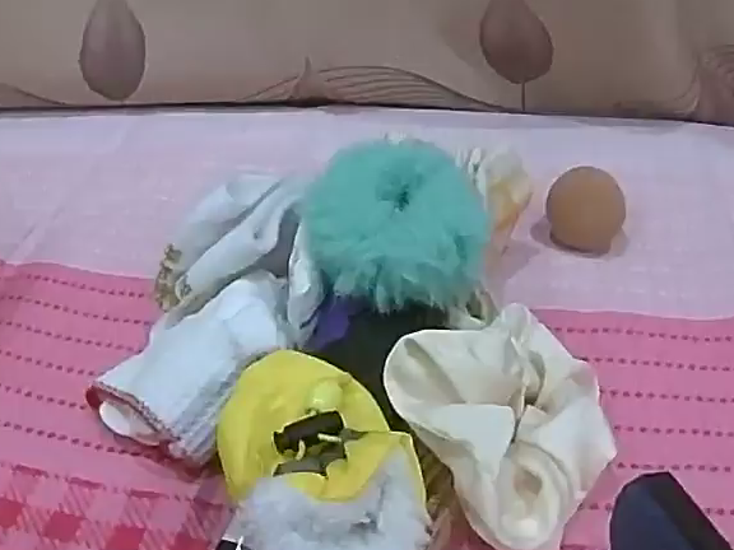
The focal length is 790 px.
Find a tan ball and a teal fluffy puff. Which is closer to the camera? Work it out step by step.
Tan ball: at (588, 206), depth ≈ 37.7 cm
Teal fluffy puff: at (396, 223), depth ≈ 29.4 cm
Depths: 29.4 < 37.7
Answer: teal fluffy puff
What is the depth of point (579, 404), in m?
0.255
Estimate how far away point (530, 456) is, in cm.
23.5
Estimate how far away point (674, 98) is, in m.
0.477
